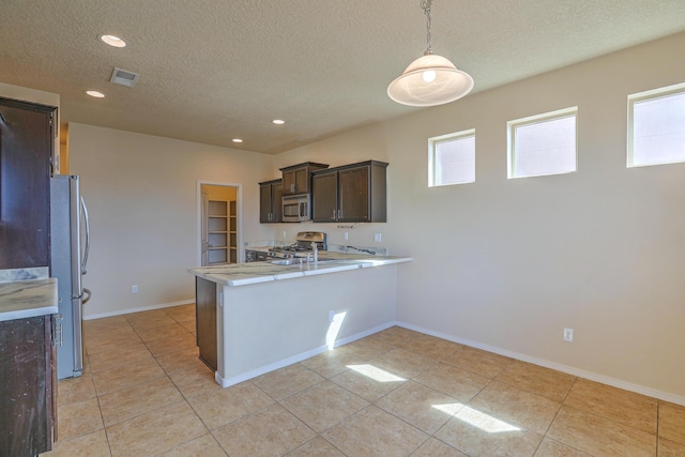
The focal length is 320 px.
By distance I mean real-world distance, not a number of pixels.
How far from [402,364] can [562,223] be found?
1.96m

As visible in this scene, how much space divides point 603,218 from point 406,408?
2243 mm

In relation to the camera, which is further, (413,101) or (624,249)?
(624,249)

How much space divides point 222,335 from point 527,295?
9.33 feet

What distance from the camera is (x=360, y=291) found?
12.4 feet

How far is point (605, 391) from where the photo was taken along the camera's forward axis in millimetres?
2586

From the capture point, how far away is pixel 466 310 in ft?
11.8

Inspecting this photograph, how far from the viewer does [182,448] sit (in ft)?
6.31

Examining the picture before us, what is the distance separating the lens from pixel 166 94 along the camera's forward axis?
3389 mm

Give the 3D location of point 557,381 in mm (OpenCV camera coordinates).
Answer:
(1822, 1300, 2742)

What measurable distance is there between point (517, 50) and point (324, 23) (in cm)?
156

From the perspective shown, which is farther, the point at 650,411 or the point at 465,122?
the point at 465,122

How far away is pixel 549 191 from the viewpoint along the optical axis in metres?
2.98

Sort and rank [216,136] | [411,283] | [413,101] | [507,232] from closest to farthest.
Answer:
[413,101] → [507,232] → [411,283] → [216,136]

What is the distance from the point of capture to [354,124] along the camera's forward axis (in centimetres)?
452

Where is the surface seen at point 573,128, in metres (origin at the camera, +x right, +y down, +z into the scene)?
(2.08, -0.90, 2.92)

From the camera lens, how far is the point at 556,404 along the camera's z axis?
2.40m

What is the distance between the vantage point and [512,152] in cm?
328

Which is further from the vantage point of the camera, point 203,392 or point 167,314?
point 167,314

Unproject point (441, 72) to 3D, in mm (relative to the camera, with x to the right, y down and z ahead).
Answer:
(544, -859, 1774)

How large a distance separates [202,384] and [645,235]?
3753 mm

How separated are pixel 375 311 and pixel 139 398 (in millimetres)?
2488

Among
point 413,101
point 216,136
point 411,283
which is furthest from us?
point 216,136
